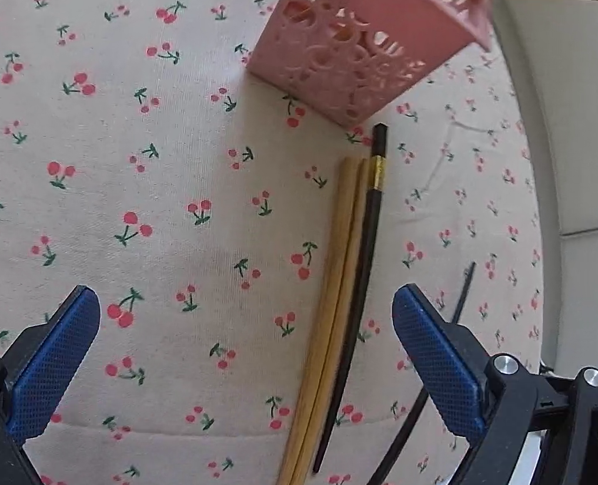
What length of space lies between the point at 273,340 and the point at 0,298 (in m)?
0.128

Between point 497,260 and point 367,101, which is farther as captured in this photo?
point 497,260

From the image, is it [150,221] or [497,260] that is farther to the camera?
[497,260]

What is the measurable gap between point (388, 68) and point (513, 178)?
19.1cm

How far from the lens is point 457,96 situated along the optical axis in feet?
0.797

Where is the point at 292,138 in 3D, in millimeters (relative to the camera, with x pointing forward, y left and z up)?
(182, 3, 53)

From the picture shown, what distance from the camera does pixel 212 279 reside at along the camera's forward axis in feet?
0.524

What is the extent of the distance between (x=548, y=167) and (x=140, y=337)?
0.836 meters

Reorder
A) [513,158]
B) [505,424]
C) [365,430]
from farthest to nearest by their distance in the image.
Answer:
[513,158] → [365,430] → [505,424]

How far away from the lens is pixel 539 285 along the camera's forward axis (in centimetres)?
27.0

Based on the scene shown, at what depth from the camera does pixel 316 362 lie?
17.3cm

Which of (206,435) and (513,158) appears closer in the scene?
(206,435)

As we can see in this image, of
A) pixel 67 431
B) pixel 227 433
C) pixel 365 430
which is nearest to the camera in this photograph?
pixel 67 431

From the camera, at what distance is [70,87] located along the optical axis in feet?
0.444

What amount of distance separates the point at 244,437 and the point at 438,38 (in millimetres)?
193

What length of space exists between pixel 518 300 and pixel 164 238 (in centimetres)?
26.4

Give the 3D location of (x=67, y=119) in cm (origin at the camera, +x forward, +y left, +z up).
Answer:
(13.5, 10.6, 5.4)

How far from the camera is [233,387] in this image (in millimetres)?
160

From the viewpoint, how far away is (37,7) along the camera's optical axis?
0.126 meters

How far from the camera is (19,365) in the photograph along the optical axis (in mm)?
61

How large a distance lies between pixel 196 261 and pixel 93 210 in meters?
0.051

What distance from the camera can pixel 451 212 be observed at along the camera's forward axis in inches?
8.88

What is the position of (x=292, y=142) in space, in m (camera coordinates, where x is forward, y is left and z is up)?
(0.182, 0.003, 0.051)
